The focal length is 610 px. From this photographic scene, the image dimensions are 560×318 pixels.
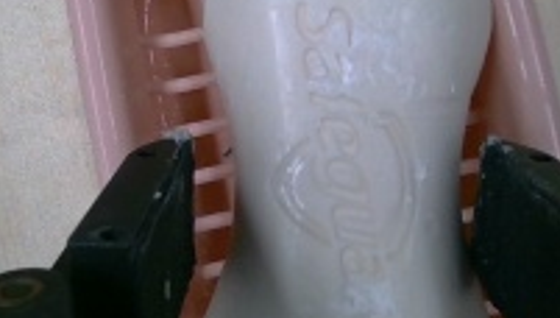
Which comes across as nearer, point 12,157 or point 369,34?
point 369,34

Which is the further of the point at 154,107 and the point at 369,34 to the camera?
the point at 154,107

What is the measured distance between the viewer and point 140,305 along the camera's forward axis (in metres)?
0.068

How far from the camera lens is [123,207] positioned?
0.074 m

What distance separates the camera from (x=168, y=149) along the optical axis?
0.314 ft

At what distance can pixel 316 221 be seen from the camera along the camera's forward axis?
9.6cm

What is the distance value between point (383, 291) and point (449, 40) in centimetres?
4.2

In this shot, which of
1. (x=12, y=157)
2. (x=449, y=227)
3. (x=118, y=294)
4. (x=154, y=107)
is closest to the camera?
(x=118, y=294)

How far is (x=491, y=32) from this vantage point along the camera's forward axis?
0.114 meters

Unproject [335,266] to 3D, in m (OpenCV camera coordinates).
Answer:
(0.009, 0.017, 0.096)

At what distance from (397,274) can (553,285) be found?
0.088ft

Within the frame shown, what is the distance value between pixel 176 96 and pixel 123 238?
0.209 ft

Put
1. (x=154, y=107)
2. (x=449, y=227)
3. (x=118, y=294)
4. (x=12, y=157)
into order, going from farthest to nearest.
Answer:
(x=12, y=157) > (x=154, y=107) > (x=449, y=227) > (x=118, y=294)

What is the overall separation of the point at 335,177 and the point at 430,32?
0.092ft

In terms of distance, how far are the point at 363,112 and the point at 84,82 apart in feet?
0.169

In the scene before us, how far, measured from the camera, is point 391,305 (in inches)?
3.76

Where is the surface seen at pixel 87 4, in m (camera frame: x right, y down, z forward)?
(-0.035, -0.028, 0.110)

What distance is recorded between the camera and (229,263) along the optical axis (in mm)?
104

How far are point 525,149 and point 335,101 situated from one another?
0.029 meters

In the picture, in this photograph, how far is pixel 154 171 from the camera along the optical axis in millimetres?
83

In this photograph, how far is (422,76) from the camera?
3.83 inches

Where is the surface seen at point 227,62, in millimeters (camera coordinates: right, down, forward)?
(-9, -16, 103)
